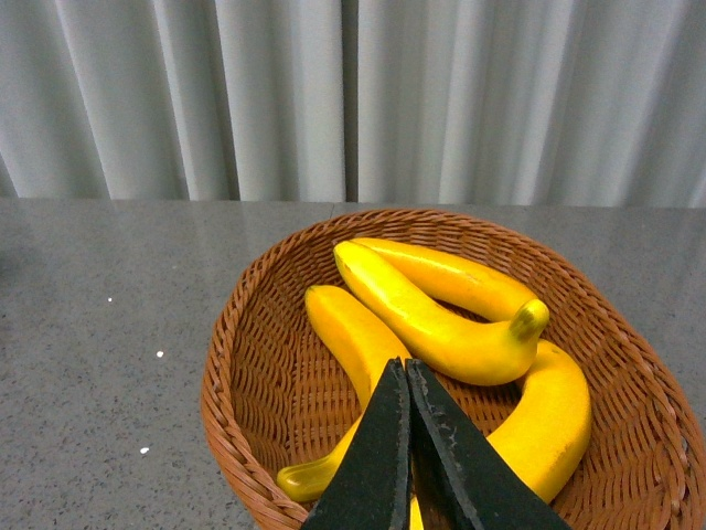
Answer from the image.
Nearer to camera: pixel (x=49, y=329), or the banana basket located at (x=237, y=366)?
banana basket located at (x=237, y=366)
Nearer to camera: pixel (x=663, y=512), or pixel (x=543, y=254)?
pixel (x=663, y=512)
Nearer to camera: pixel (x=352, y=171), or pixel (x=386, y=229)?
pixel (x=386, y=229)
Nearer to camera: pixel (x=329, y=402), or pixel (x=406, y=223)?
pixel (x=329, y=402)
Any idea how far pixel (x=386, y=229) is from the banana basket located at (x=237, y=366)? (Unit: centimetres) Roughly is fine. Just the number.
22
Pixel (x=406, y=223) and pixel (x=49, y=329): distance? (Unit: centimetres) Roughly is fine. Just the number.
33
